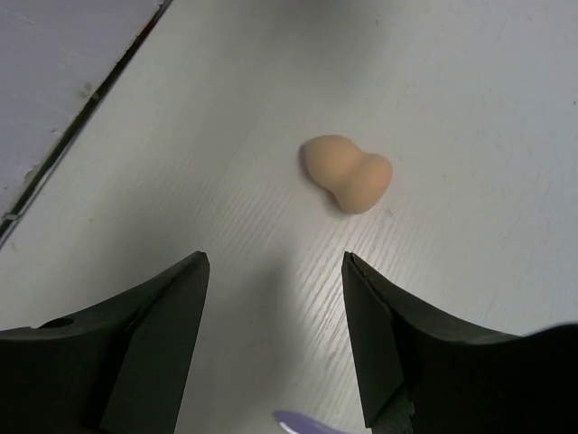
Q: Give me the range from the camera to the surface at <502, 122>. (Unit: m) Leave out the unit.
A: 0.257
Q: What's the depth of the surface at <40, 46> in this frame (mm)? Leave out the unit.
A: 228
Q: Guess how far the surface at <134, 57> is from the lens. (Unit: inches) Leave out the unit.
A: 9.4
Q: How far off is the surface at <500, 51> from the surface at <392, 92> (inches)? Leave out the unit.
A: 3.8
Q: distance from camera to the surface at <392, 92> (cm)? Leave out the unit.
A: 25.2
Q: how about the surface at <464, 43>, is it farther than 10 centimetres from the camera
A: Yep.
